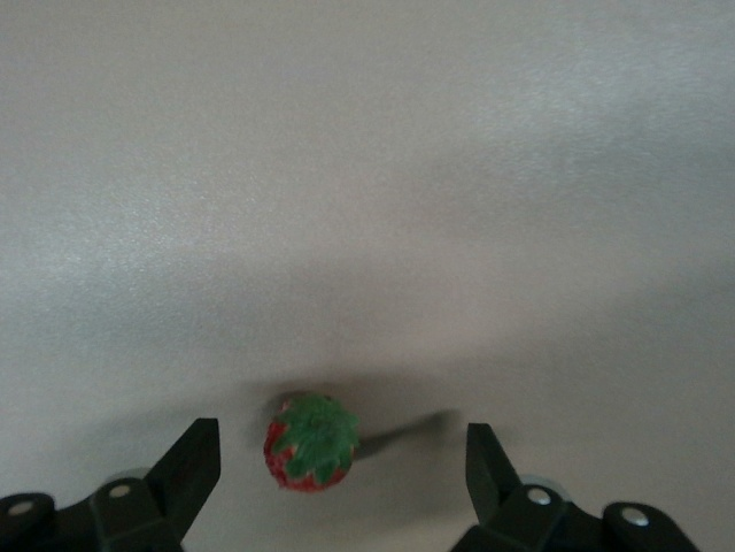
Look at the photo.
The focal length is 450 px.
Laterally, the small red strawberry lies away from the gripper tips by 9 mm to the left.
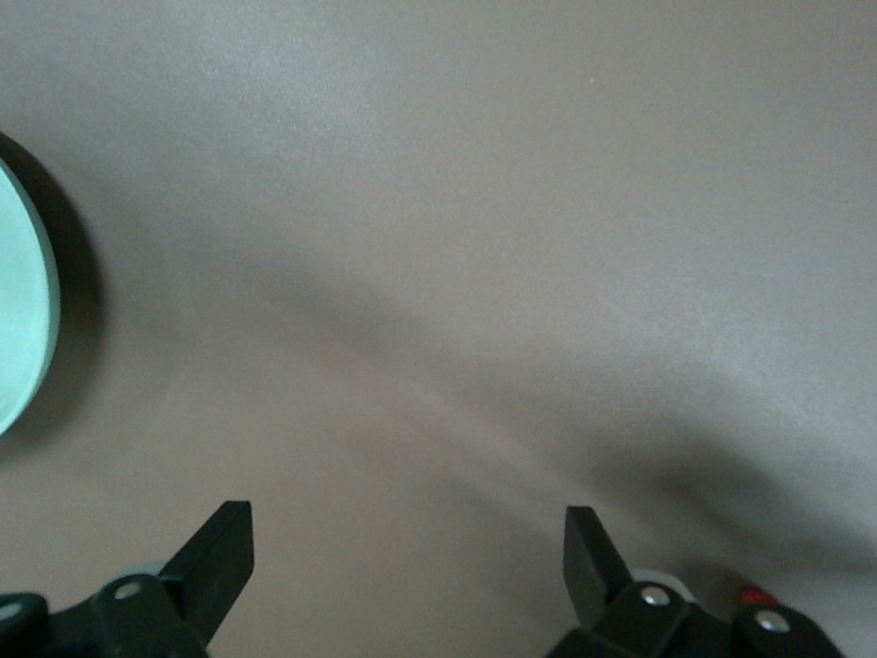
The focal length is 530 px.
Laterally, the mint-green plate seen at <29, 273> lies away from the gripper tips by 203 mm to the left.
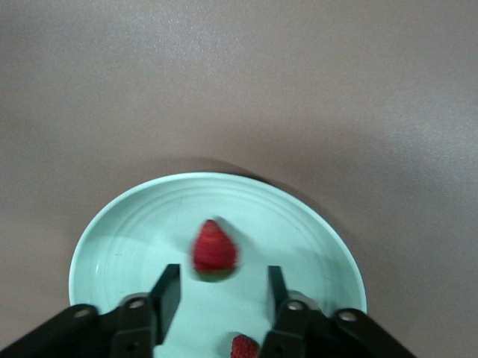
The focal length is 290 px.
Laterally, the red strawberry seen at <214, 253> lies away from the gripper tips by 7 mm to the left.
